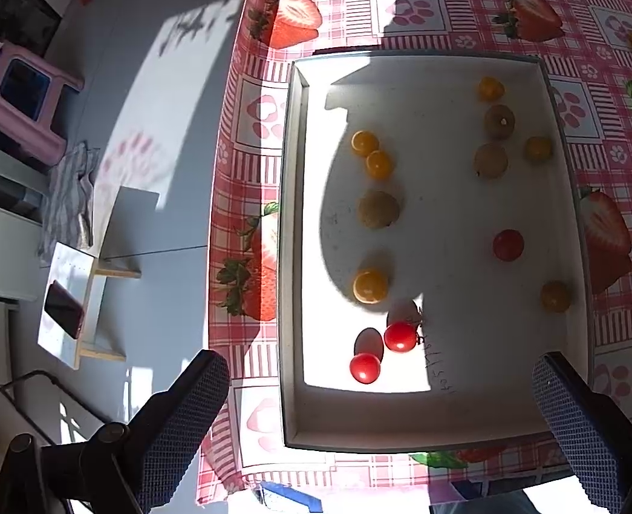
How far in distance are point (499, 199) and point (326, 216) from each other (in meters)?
0.132

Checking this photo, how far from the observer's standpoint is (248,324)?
10.48 inches

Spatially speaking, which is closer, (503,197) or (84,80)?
(503,197)

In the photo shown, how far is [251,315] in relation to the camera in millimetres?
268

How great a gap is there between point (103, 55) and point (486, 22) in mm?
1537

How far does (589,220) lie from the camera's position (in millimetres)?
238

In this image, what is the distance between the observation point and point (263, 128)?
0.976ft

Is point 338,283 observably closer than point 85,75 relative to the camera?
Yes

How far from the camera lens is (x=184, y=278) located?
92.4 centimetres

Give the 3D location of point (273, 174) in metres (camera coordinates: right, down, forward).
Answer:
(-0.035, -0.065, 0.292)

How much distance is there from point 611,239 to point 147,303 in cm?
99.7

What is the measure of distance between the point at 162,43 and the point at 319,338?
1328 millimetres

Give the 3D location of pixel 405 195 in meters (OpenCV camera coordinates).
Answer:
(0.066, -0.046, 0.268)

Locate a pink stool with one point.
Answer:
(23, 100)

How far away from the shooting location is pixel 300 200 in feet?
0.939

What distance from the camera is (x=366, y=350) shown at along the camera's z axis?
254 mm

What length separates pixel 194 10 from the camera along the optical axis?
1133 mm

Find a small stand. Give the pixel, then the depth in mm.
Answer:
[74, 266], 786 mm

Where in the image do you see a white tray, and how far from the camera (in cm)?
(498, 421), 22.5 cm

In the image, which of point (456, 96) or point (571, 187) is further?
point (456, 96)
